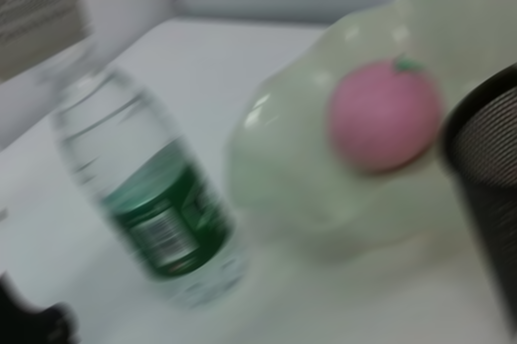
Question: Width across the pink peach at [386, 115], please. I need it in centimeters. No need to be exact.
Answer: 7 cm.

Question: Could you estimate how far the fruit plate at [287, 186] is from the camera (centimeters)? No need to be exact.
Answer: 48 cm.

